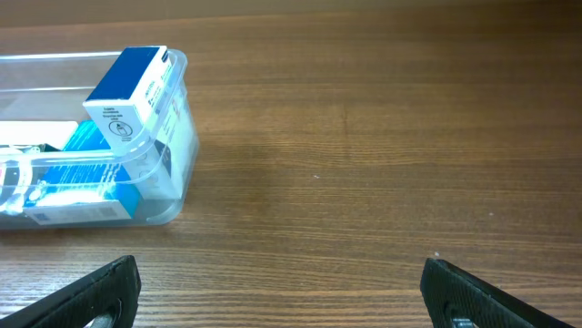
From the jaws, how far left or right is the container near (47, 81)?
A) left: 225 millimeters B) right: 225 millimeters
A
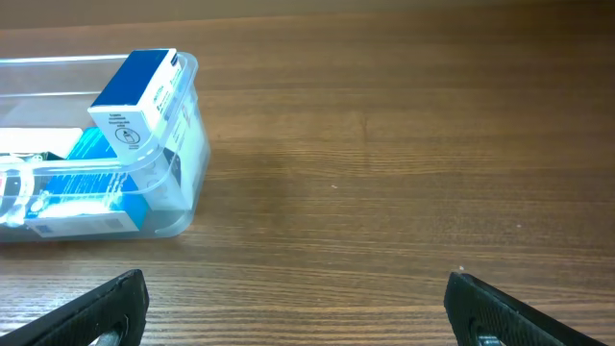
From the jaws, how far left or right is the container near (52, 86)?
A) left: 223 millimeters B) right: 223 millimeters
A
